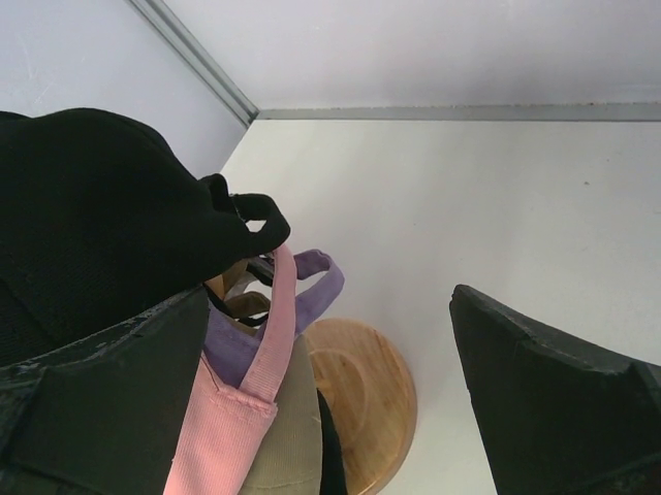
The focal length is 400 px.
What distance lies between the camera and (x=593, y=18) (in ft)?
1.053

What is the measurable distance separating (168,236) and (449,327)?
0.855ft

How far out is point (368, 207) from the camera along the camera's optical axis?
0.458m

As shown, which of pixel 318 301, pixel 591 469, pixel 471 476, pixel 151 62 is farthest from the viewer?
pixel 151 62

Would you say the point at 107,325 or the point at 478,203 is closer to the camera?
the point at 107,325

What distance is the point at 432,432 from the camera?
1.009 ft

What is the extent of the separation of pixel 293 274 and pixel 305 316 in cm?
2.2

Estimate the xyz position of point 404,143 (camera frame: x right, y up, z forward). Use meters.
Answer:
(0.084, 0.123, 0.480)

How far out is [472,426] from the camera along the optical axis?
295mm

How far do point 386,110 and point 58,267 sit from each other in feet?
1.552

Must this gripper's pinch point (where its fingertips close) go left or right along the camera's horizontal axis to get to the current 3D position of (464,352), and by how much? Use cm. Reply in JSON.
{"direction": "right", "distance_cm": 4.6}

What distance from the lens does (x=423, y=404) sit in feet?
1.052

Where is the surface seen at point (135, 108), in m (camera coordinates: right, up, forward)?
(-0.300, 0.210, 0.605)

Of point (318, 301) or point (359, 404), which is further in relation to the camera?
point (359, 404)

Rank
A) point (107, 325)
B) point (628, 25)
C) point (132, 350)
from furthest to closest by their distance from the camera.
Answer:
point (628, 25), point (107, 325), point (132, 350)

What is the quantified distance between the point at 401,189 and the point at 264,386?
32.1cm

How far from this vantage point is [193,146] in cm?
68.6

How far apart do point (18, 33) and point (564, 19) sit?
60.2 centimetres

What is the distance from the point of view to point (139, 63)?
597 millimetres

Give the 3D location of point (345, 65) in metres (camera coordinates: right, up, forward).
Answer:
(0.015, 0.230, 0.508)

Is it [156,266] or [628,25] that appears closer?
[156,266]

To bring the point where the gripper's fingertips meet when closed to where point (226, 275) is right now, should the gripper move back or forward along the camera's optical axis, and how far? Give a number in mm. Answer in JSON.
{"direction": "forward", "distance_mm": 48}

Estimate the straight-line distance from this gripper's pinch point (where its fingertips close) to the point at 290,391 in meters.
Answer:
0.064

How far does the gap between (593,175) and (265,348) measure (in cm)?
32.2

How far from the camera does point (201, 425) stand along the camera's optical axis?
16.0cm

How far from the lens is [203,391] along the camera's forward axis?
0.529 ft

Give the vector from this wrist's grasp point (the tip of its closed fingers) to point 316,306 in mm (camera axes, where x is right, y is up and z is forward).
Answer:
(-7, -14, 58)
